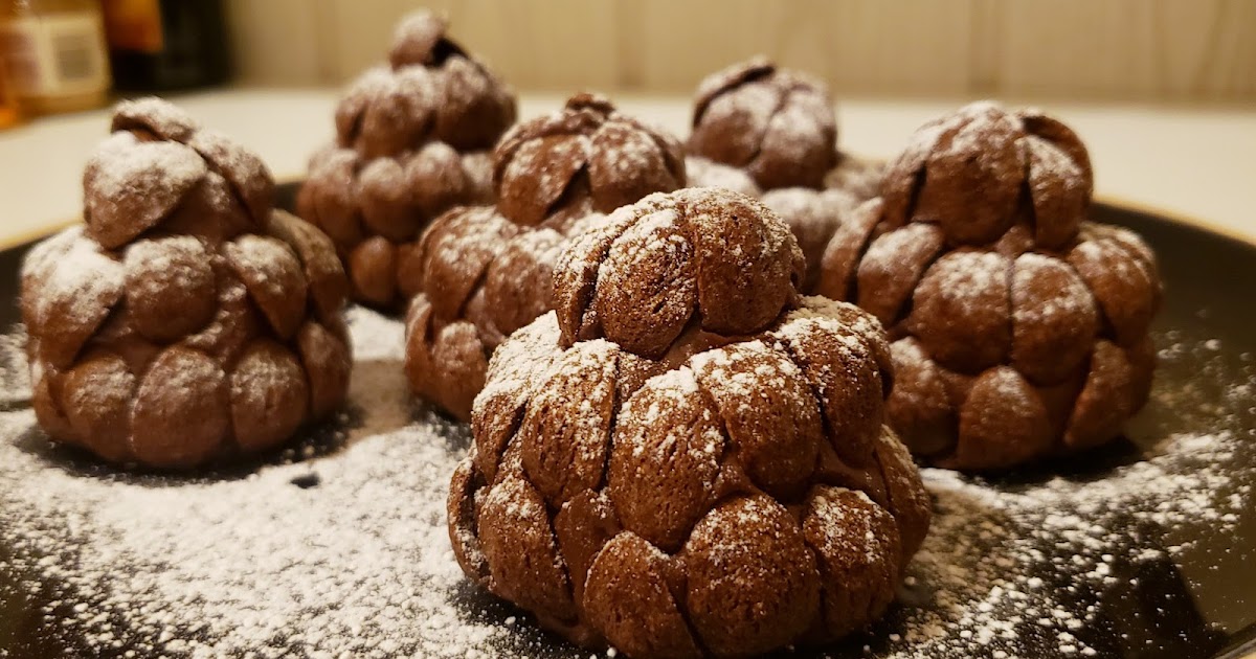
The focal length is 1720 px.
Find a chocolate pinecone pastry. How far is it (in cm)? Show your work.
Pixel: (182, 302)
Opposite edges: (155, 99), (202, 463)
Span in pixels = √((202 − 155)² + (463 − 99)²) = 367 px
True span ≈ 6.3 cm
Distance from the camera = focal length × true span / span in pixels = 1720 × 6.3 / 367 = 29.5 cm
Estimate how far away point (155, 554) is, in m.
0.270
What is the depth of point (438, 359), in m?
0.313
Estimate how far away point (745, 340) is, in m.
0.246
